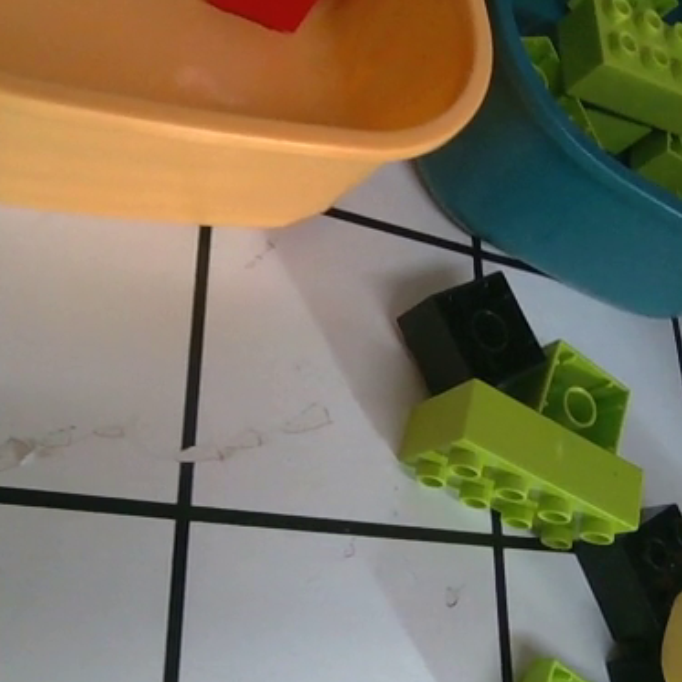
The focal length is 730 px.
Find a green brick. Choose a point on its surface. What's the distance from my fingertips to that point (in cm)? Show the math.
Where the fingertips would meet: at (305, 625), depth ≈ 9.4 cm
Green brick: at (478, 445), depth ≈ 18.9 cm
Forward = object depth - fingertip depth = 18.9 - 9.4 = 9.5 cm
Right of the fingertips ≈ 4.7 cm
Down from the fingertips ≈ -1.3 cm
Straight-line distance = sqrt(forward^2 + right^2 + down^2) = sqrt(9.5^2 + 4.7^2 + (-1.3)^2) = 10.7 cm
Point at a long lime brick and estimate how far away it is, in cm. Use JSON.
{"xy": [637, 66], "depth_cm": 25.4}
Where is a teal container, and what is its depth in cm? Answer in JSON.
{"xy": [523, 180], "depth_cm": 21.5}
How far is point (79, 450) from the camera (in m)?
0.18
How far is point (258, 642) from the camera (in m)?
0.18
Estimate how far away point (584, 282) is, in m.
0.26
